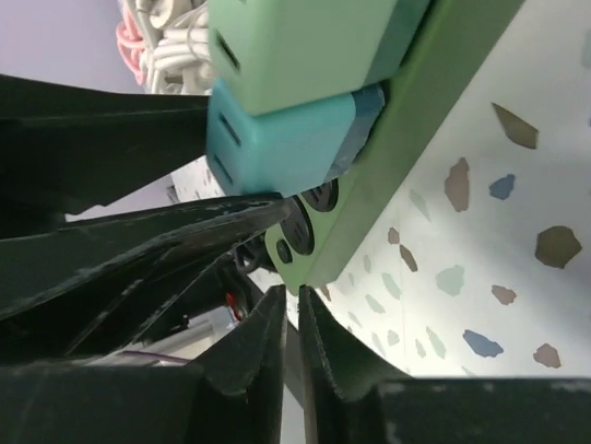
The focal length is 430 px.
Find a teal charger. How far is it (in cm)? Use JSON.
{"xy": [290, 150], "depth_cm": 11.7}
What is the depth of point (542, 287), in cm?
13.7
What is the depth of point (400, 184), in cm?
18.0
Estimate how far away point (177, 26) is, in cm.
25.4
